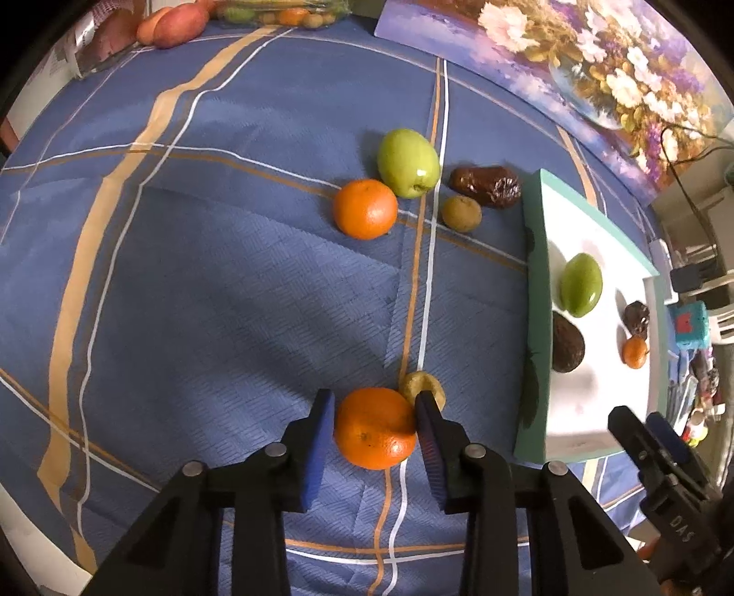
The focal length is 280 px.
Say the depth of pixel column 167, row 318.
12 cm
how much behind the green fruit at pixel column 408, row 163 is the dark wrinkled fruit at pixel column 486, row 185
3 cm
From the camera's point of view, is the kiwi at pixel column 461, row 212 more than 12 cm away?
yes
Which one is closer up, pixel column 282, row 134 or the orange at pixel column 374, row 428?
the orange at pixel column 374, row 428
